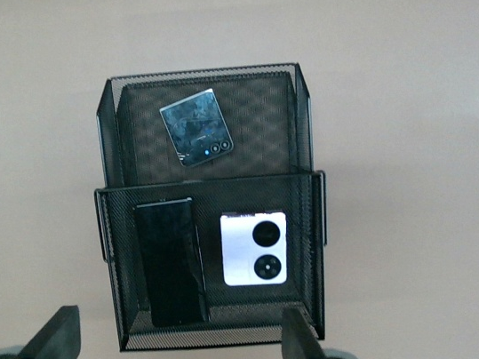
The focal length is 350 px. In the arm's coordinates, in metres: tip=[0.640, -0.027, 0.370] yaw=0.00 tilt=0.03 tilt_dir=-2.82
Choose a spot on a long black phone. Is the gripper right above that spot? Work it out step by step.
Long black phone: pixel (167, 236)
Spot straight below the gripper: (204, 198)
Offset right in the picture ≈ -0.040 m
Offset up in the picture ≈ -0.025 m
Picture right, in the arm's axes = (cos(yaw), sin(yaw)) = (cos(0.00), sin(0.00)) = (1.000, 0.000)
Picture up, in the arm's axes = (-sin(yaw), cos(yaw)) = (0.000, 1.000)
Move = offset right · picture right + offset up · picture up = -0.040 · (1.000, 0.000) + (-0.025) · (0.000, 1.000) = (-0.040, -0.025) m
Target = tip + move = (0.640, -0.027) + (-0.040, -0.025) = (0.600, -0.052) m
Length of the move = √((-0.040)² + (-0.025)²) = 0.047 m
Lined up (within 0.02 m)? 0.047 ≥ 0.02, so no
